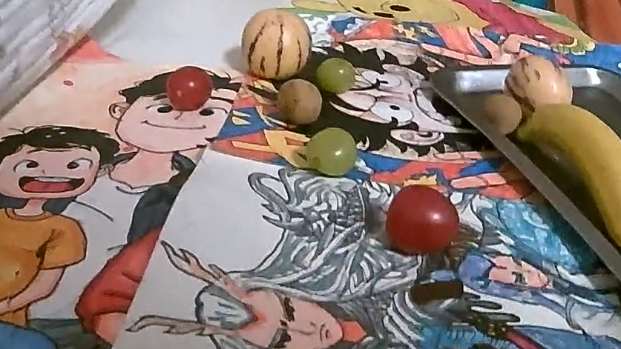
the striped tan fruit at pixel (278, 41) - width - 49 millimetres
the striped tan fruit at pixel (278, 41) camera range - 371 millimetres
